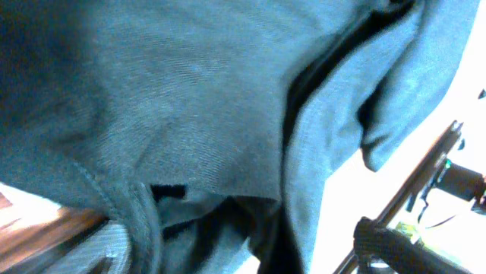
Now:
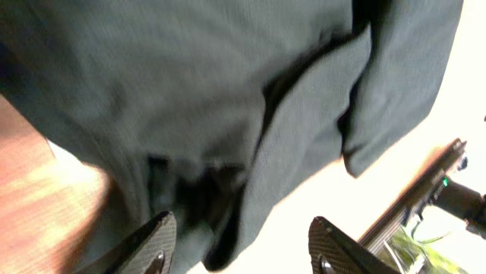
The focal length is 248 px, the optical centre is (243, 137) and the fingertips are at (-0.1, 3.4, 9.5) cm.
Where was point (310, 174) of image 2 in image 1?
[331, 173]
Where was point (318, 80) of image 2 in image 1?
[351, 69]
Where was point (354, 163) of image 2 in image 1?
[374, 156]
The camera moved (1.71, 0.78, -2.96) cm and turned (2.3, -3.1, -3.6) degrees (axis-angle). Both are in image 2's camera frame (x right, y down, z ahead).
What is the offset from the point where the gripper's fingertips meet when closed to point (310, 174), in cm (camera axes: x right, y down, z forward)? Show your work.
Match in image 1: (331, 173)
Lens distortion: small
Without the rotation = (331, 173) rotated by (-2.3, 3.1, 3.6) degrees = (344, 190)
Shift in x = 344 - 310 = 34 px
Pixels from centre = 344 - 243 = 101 px
Depth = (focal length * move right - pixels from centre * move ahead) / shift = (248 * 1.71 - 101 * (-2.96)) / 34 = (424.08 - (-298.96)) / 34 = 723.04 / 34 = 21.3 cm
Right of the camera = (x - centre x) * depth / focal length = (310 - 243) * 21.3 / 248 = 5.8 cm
Down from the camera = (y - centre y) * depth / focal length = (174 - 137) * 21.3 / 248 = 3.2 cm
Offset = (right, down, depth) - fingertips = (5.8, 3.2, 21.3) - (-0.1, 3.4, 9.5) = (5.9, -0.2, 11.8) cm
Would closing now pinch that exact spot? no
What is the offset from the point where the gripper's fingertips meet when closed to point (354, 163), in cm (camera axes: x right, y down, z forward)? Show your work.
Match in image 1: (374, 156)
Lens distortion: small
Without the rotation = (374, 156) rotated by (-2.3, 3.1, 3.6) degrees = (390, 176)
Shift in x = 390 - 354 = 36 px
Pixels from centre = 390 - 243 = 147 px
Depth = (focal length * move right - pixels from centre * move ahead) / shift = (248 * 1.71 - 147 * (-2.96)) / 36 = (424.08 - (-435.12)) / 36 = 859.2 / 36 = 23.9 cm
Right of the camera = (x - centre x) * depth / focal length = (354 - 243) * 23.9 / 248 = 10.7 cm
Down from the camera = (y - centre y) * depth / focal length = (163 - 137) * 23.9 / 248 = 2.5 cm
Offset = (right, down, depth) - fingertips = (10.7, 2.5, 23.9) - (-0.1, 3.4, 9.5) = (10.8, -0.9, 14.4) cm
Would closing now pinch that exact spot? no
